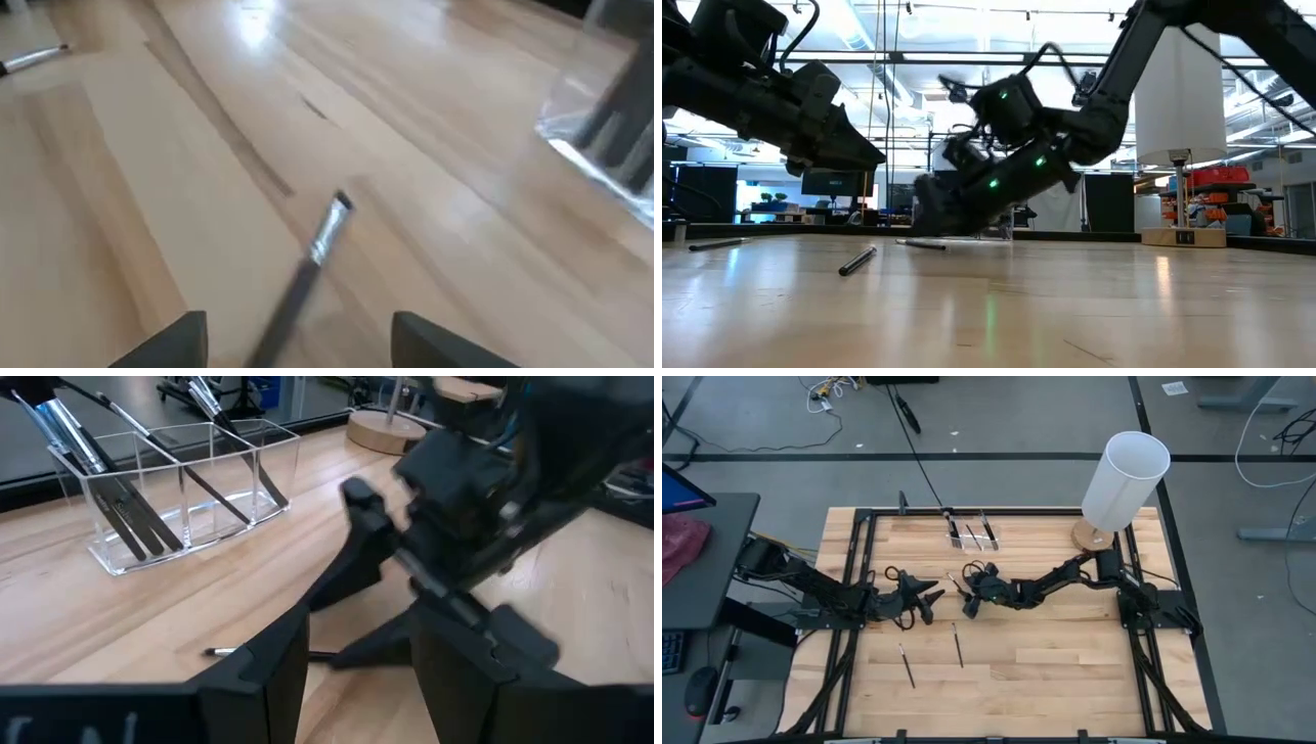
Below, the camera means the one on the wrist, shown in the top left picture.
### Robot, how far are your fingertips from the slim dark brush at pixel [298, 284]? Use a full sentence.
Measured at the fingertips, my distance to the slim dark brush at pixel [298, 284] is 3.2 cm.

